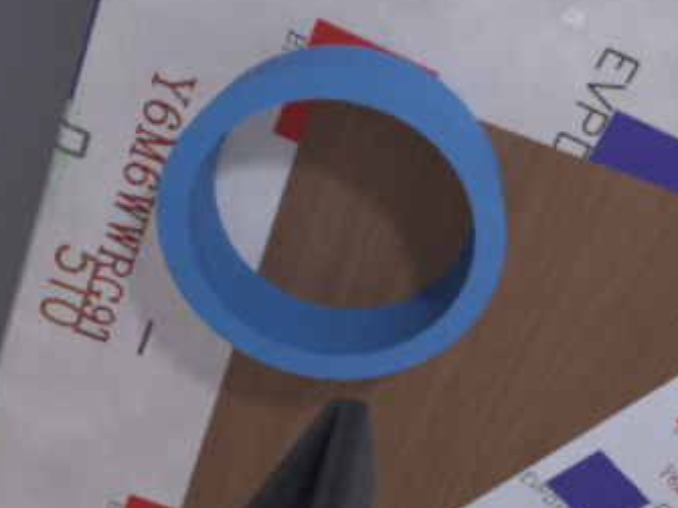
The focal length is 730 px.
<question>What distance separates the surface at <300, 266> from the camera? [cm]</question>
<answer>23.0 centimetres.</answer>
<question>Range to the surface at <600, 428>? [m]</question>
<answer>0.243 metres.</answer>
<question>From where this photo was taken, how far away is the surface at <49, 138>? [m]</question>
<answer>1.077 metres.</answer>
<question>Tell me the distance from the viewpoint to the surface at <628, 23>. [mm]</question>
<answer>180 millimetres.</answer>
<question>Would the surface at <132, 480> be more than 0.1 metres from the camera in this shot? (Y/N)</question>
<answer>Y.</answer>
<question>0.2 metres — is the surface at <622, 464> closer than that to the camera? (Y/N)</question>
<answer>N.</answer>
